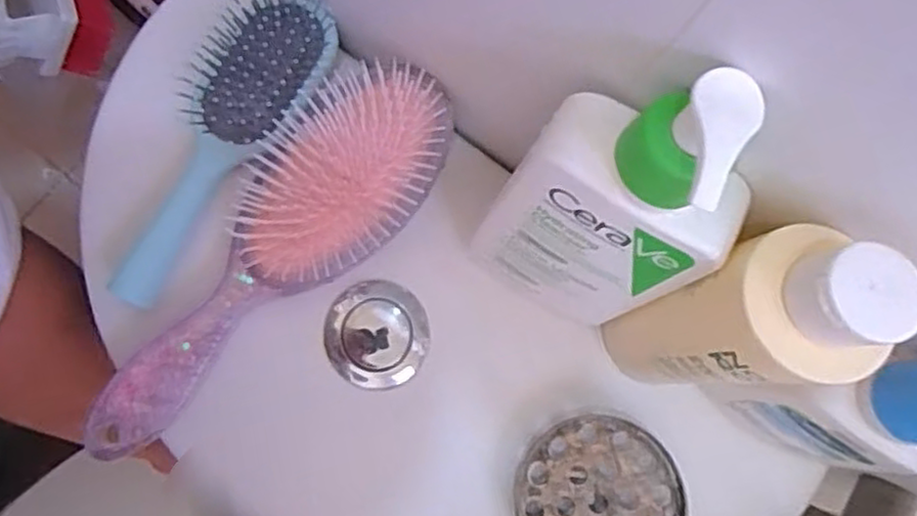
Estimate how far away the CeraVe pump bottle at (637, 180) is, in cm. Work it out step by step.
Opposite edges: (492, 204), (750, 202)
True size across the line of sight ≈ 9.6 cm
Size in pixels = √((750 − 492)² + (204 − 202)²) = 258 px
Focal length ≈ 710 px
Distance from the camera = focal length × true size ÷ size in pixels = 710 × 9.6 ÷ 258 = 26.4 cm
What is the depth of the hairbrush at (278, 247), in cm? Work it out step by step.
Opposite edges: (84, 443), (441, 86)
True size across the line of sight ≈ 22.5 cm
Size in pixels = √((441 − 84)² + (443 − 86)²) = 505 px
Distance from the camera = focal length × true size ÷ size in pixels = 710 × 22.5 ÷ 505 = 31.6 cm
